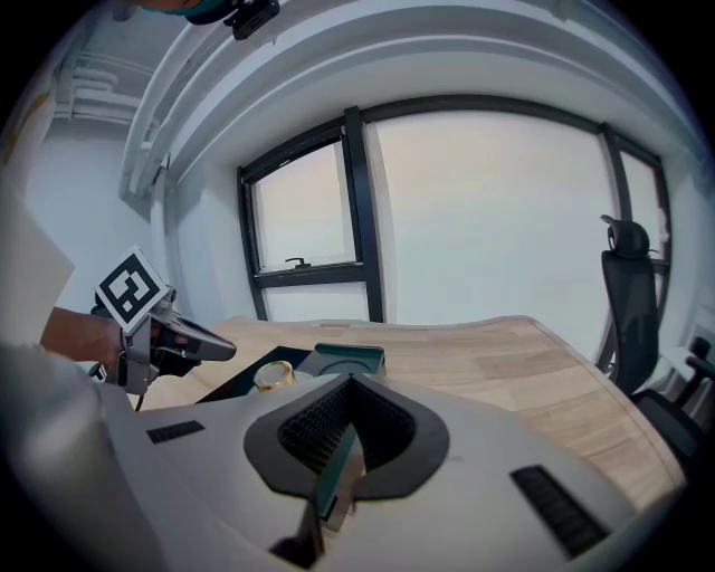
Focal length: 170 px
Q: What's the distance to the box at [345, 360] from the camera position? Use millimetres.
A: Roughly 271 millimetres from the viewpoint.
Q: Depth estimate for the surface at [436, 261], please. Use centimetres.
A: Estimated at 78.0 centimetres.
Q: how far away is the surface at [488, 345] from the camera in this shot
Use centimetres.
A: It's 33.4 centimetres away.
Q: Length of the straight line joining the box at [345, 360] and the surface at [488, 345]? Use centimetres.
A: Around 34.3 centimetres.
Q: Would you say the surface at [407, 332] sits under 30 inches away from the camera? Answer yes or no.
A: Yes.
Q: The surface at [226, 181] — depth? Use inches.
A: About 33.9 inches from the camera.
